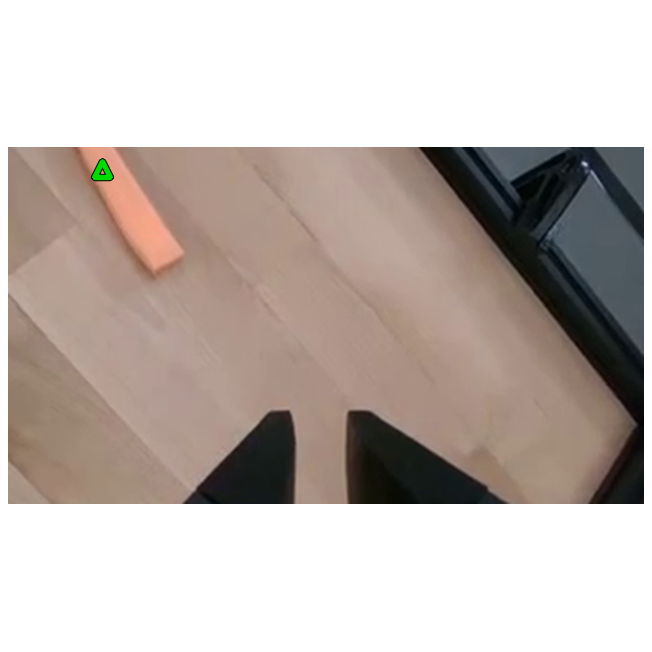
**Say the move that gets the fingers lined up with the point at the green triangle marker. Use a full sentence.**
To line the gripper up with the point at the green triangle marker, it should move 0.08 m to the left and 0.03 m up.

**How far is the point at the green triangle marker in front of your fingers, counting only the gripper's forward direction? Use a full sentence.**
The approach depth from the fingertips to the point at the green triangle marker is about 0.20 m.

